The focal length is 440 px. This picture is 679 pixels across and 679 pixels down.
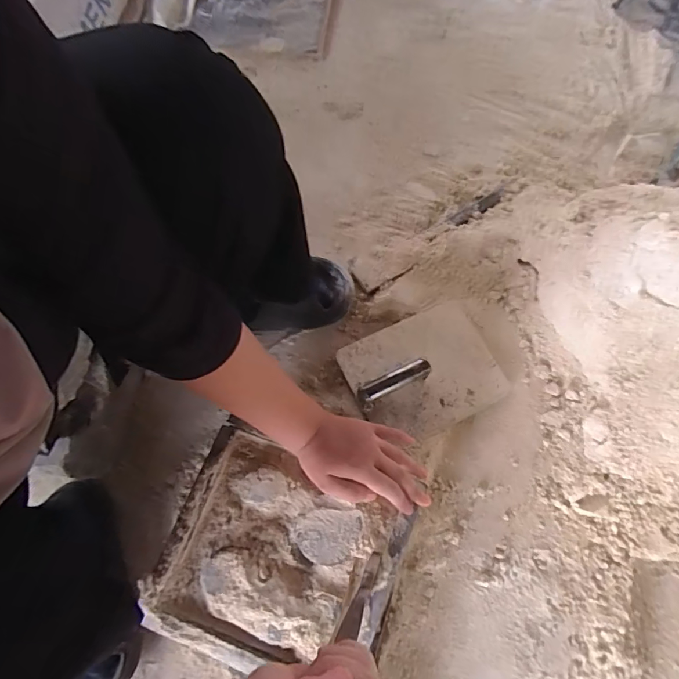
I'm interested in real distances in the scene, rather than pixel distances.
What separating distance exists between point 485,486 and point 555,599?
16.5 centimetres

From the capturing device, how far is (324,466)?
1.451 feet

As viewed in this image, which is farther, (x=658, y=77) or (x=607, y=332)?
(x=658, y=77)

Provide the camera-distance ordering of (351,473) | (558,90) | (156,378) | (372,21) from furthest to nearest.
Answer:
(372,21), (558,90), (156,378), (351,473)

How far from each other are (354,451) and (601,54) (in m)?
0.822

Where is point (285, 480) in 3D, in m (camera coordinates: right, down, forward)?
(-0.058, 0.158, 0.489)

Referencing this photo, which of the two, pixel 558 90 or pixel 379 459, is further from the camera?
pixel 558 90

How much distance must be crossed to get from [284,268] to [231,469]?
23.5cm

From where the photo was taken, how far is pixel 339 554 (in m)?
0.459

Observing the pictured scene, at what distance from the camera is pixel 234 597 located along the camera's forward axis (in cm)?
46.0

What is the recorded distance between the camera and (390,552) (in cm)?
45.0

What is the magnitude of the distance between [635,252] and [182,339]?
520 millimetres

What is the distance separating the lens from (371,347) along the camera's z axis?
634 millimetres

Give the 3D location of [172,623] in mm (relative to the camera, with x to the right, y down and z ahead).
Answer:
(-171, 297, 464)

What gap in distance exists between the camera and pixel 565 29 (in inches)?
30.88

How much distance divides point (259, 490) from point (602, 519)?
0.446 metres

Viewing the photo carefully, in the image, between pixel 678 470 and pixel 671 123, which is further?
pixel 671 123

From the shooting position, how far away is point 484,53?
0.795m

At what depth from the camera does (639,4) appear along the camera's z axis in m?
0.772

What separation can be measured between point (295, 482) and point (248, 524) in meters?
0.071

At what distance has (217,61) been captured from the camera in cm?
30.6

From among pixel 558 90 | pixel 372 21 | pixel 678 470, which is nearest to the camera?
pixel 678 470

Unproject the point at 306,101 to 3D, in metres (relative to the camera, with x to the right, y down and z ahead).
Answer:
(-0.051, -0.407, 0.793)
